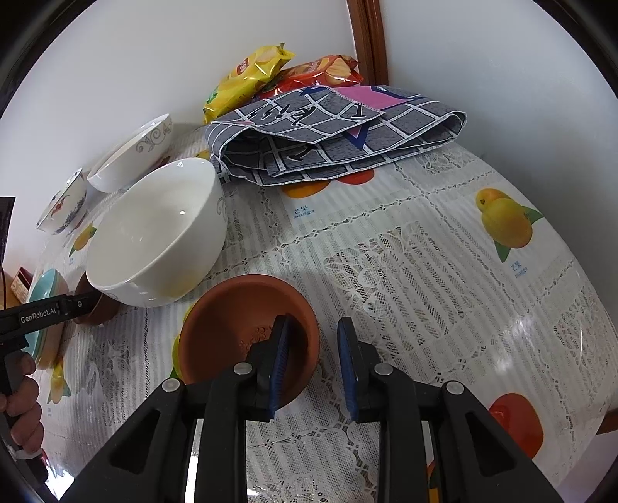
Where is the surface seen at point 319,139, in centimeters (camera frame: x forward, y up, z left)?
(19.0, 11.0, -0.5)

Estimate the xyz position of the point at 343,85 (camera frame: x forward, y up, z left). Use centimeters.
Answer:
(27.3, 25.8, -4.2)

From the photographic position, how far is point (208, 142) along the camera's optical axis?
20.4 centimetres

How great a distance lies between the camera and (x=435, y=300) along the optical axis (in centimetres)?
12.5

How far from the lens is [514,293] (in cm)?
11.3

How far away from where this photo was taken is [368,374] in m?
0.072

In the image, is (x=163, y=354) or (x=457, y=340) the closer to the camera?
(x=457, y=340)

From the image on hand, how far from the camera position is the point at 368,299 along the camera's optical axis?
0.436 feet

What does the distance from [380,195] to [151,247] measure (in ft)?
0.652

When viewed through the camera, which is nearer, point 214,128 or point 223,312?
point 223,312

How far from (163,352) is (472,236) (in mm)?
234

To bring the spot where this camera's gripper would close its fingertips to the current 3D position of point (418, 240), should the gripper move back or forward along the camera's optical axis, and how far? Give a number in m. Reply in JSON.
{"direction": "forward", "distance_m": 0.021}

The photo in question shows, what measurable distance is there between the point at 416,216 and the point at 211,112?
1.191 feet

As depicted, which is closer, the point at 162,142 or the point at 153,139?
the point at 153,139

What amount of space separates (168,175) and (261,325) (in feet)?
0.490

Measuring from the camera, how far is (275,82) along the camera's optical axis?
30.6cm

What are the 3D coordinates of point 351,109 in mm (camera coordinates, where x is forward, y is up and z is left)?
(222, 171, -41)

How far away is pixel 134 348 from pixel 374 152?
0.840ft

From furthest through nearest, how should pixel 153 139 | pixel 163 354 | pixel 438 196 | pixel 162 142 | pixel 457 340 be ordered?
pixel 162 142 > pixel 153 139 > pixel 438 196 > pixel 163 354 > pixel 457 340

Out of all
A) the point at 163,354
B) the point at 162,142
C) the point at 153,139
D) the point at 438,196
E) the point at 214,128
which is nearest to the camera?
the point at 163,354

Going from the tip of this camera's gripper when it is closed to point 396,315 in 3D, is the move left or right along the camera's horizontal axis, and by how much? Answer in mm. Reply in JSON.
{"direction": "right", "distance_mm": 45}

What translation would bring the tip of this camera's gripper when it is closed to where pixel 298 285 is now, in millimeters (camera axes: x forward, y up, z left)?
(18, 23, 11)

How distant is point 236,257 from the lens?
170mm

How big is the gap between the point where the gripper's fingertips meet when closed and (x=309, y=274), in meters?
0.036

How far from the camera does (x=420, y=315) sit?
0.122 metres

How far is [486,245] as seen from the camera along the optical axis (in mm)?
137

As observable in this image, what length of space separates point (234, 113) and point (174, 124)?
258mm
